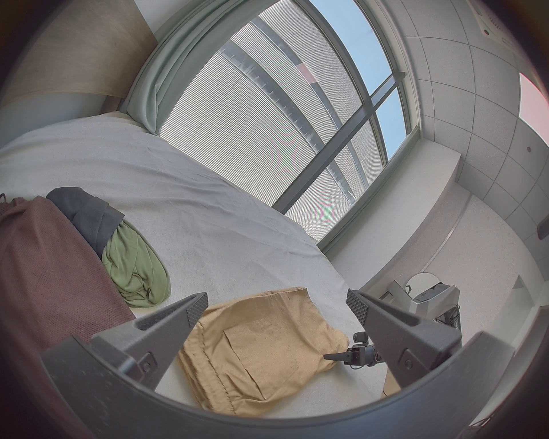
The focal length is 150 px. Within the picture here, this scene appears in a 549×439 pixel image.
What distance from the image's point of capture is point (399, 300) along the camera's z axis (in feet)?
4.930

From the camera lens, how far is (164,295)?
0.614 ft

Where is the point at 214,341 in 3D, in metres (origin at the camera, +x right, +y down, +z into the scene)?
(-0.092, 0.187, 0.177)

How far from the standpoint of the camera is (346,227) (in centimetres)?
203.2

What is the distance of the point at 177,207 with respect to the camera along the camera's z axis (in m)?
0.392

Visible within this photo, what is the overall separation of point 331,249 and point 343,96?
1976 millimetres

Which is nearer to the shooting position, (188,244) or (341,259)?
(188,244)

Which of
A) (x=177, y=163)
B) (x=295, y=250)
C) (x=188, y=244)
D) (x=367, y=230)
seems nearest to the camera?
(x=188, y=244)

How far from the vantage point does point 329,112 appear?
1229mm

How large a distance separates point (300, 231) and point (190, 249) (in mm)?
1266

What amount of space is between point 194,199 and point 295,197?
115.9 centimetres

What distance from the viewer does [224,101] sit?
2.744ft

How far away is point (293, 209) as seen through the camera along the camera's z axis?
1661 mm

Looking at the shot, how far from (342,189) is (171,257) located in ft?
6.447

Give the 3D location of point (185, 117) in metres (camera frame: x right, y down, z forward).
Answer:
(-0.601, -0.688, 0.782)

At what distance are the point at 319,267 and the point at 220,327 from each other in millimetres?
849

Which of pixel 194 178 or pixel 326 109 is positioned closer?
pixel 194 178

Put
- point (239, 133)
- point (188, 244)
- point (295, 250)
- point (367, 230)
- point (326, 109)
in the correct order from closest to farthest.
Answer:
1. point (188, 244)
2. point (295, 250)
3. point (239, 133)
4. point (326, 109)
5. point (367, 230)

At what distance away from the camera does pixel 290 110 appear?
3.557 feet

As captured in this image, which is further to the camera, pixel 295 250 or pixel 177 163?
pixel 295 250

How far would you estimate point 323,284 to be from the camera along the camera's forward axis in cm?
74.4

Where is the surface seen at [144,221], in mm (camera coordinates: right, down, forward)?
(-285, 5, 260)

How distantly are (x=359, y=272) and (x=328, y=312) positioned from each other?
158.9 cm
